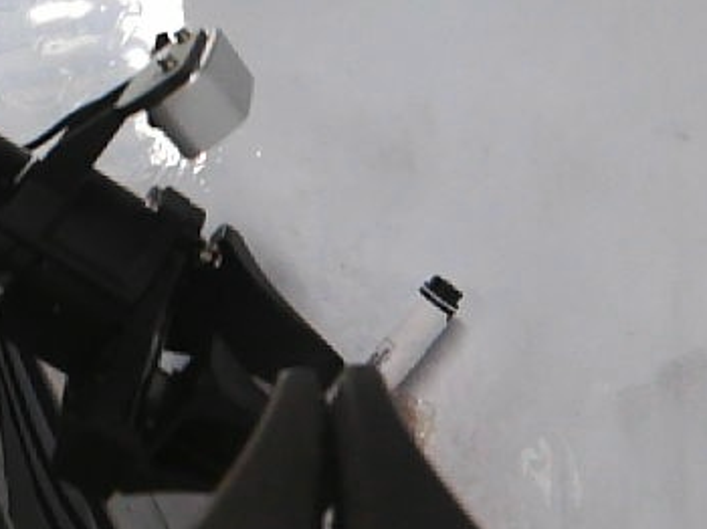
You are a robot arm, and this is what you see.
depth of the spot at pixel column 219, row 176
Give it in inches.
Somewhere near 19.5 inches.
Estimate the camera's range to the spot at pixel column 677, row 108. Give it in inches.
The depth is 13.7 inches.
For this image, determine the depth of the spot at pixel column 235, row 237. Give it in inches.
Depth: 15.1 inches.
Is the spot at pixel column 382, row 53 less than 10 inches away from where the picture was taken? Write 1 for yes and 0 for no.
0
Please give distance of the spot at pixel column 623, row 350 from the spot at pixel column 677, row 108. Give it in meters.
It comes to 0.090 meters.
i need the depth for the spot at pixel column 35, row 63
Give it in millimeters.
It's 671 millimeters away.
